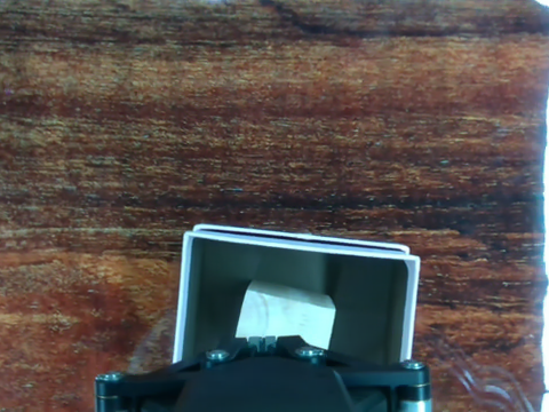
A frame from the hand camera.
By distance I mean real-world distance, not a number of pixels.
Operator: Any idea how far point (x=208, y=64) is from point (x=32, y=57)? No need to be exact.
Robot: about 136 mm
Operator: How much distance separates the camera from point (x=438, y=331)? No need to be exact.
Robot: about 396 mm
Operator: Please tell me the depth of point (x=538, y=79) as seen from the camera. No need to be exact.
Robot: about 393 mm
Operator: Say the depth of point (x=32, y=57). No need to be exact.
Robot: about 397 mm
